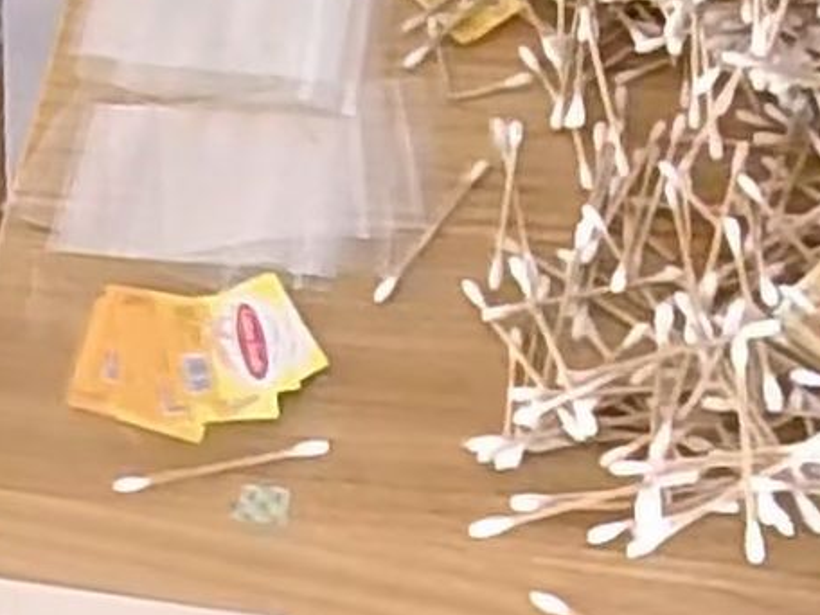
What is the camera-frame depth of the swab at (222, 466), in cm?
47.3
